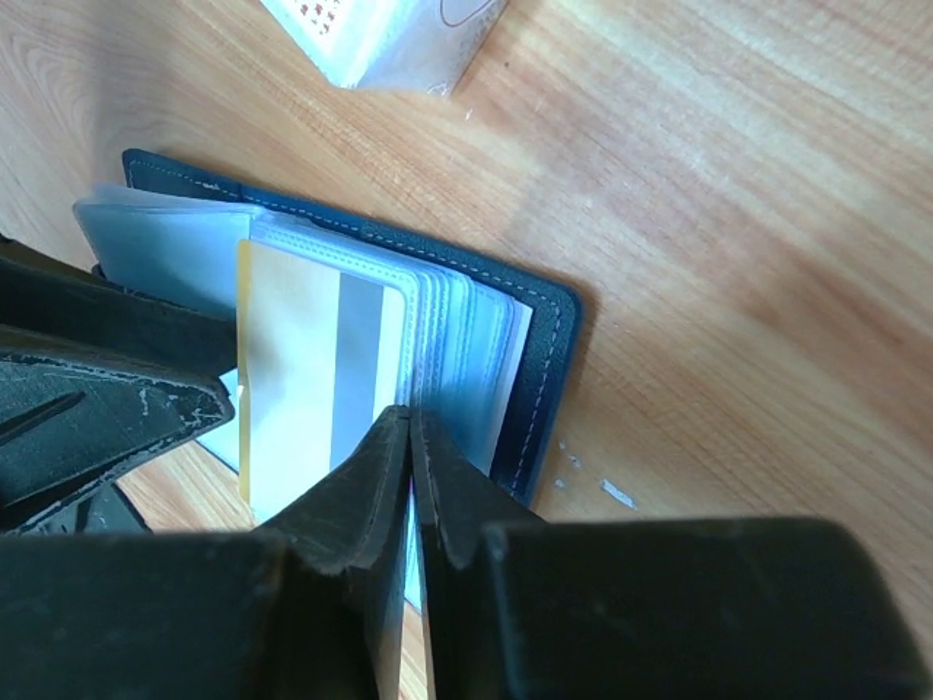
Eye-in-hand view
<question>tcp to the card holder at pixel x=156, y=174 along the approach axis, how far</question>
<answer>Depth-wise, along the approach, the card holder at pixel x=156, y=174 lies in front of the fingers by 87 millimeters.</answer>
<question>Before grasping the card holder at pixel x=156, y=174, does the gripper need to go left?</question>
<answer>Yes</answer>
